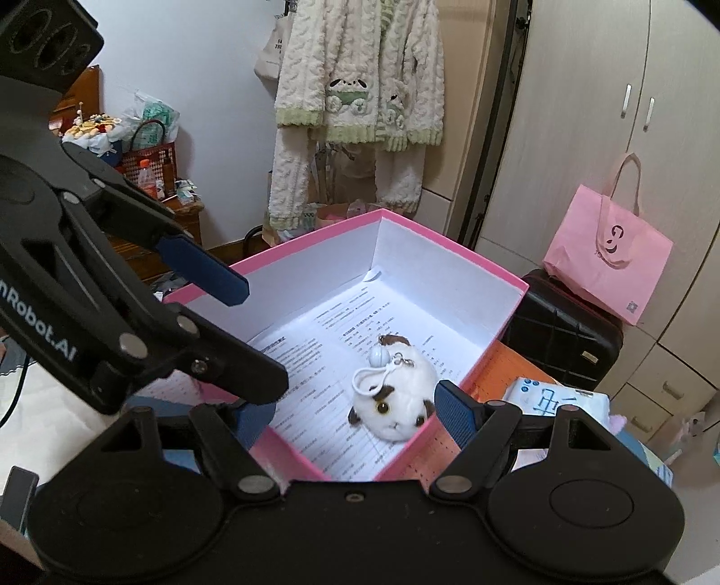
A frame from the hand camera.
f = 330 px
Check which of the surface at (471, 389) and the surface at (100, 248) is farther from the camera. Answer in JSON. Answer: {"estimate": "surface at (471, 389)"}
Say the depth of the surface at (514, 330). (Unit: millimetres) Answer in JSON. Answer: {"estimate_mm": 842}
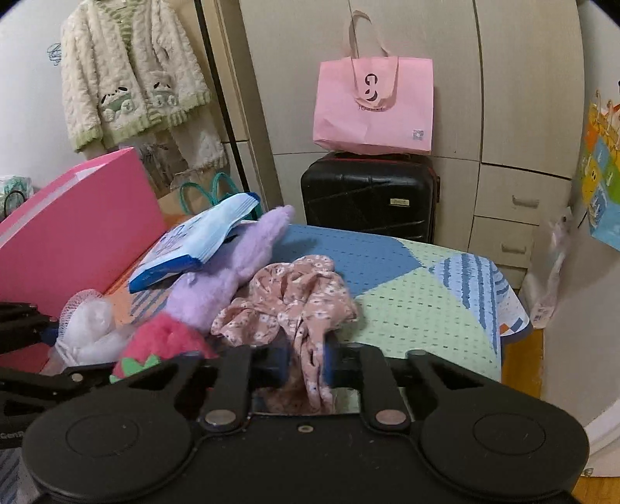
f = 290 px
Check which of the surface at (92, 78) and the surface at (393, 259) is farther from the camera. Answer in JSON. Answer: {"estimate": "surface at (92, 78)"}
Say the depth of the surface at (285, 160). (Unit: millimetres) Answer in JSON. Answer: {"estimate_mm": 974}
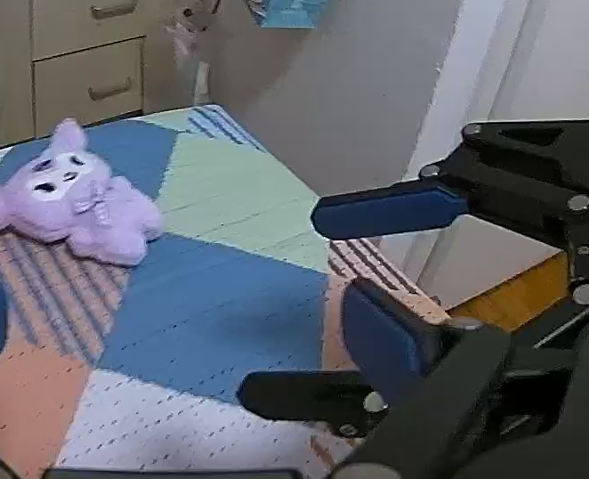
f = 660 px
Check which of the surface at (468, 247) and the surface at (553, 144) is farther from the camera. Answer in JSON. Answer: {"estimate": "surface at (468, 247)"}
Say the depth of the surface at (549, 85). (Unit: millimetres) Answer in JSON. Answer: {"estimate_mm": 1001}
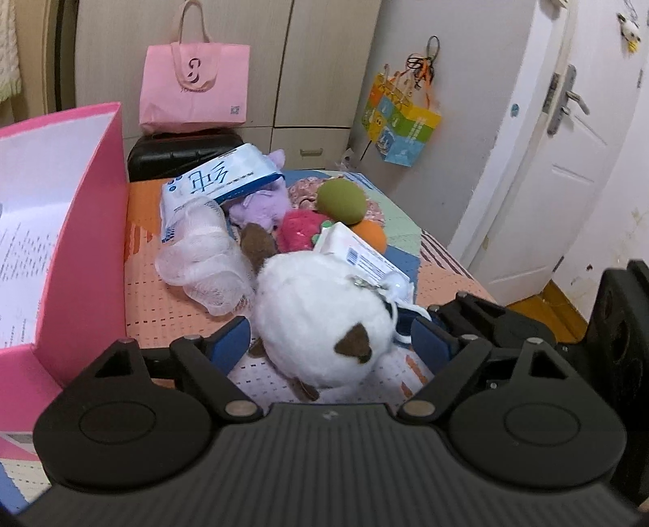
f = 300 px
Check which of the surface at (435, 136) and the surface at (107, 238) is farther from the camera. Answer in JSON. Answer: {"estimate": "surface at (435, 136)"}
Say the depth of the surface at (490, 73). (Unit: millimetres) Answer in JSON. Answer: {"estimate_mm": 592}
